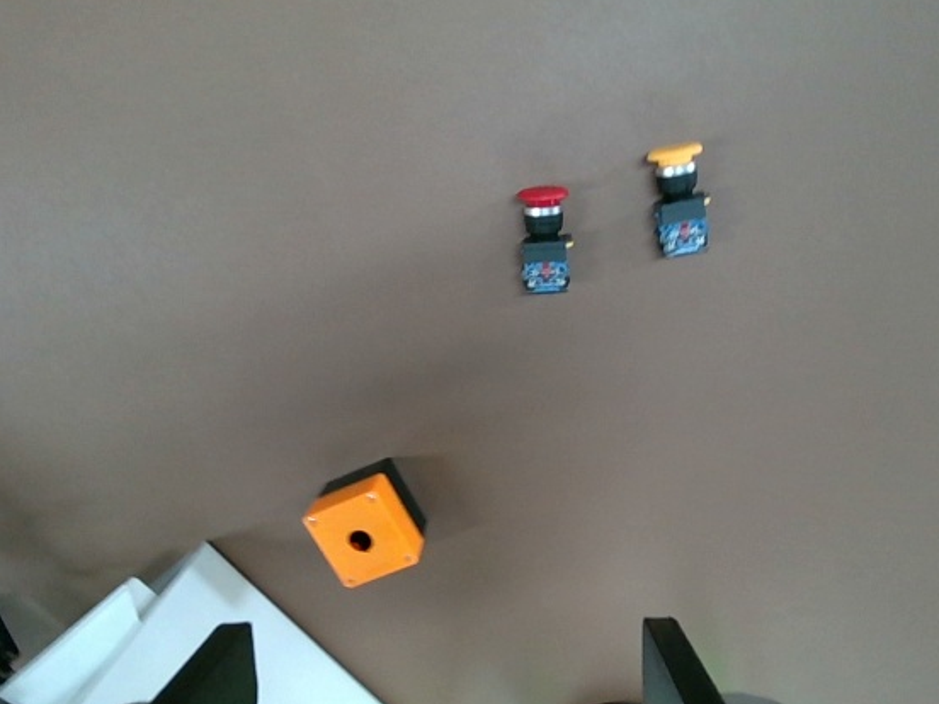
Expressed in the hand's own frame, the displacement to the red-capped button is 5.2 centimeters right, 16.7 centimeters up and 34.3 centimeters forward.
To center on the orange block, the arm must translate left.
